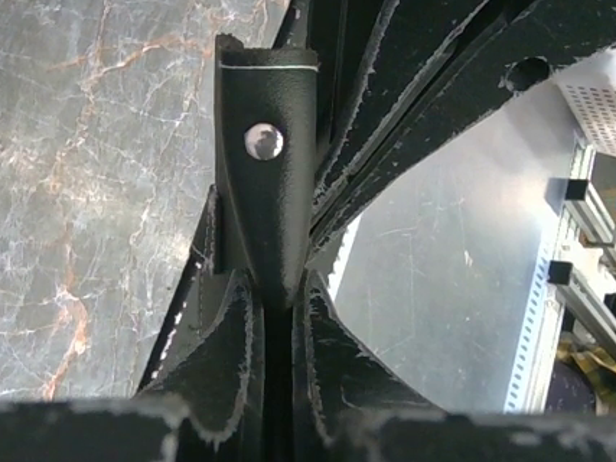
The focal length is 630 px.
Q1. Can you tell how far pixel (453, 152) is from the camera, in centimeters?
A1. 57.5 cm

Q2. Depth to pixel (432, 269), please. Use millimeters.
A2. 557 mm

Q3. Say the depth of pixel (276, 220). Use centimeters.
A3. 11.3 cm

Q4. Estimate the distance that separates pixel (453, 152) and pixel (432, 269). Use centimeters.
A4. 11.0 cm

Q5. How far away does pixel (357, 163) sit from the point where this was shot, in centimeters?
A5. 15.1 cm

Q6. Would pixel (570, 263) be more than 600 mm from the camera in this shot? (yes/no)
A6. Yes

